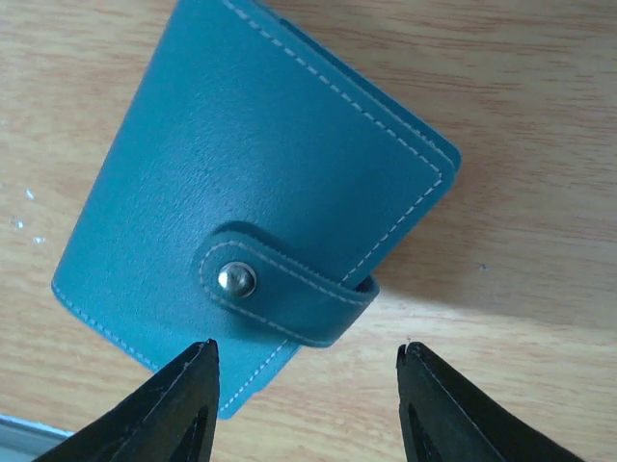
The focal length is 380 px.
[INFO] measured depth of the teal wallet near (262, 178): 3 in.
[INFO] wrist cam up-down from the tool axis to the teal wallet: Up 2 in.
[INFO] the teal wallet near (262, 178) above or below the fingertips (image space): Above.
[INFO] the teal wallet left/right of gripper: Left.
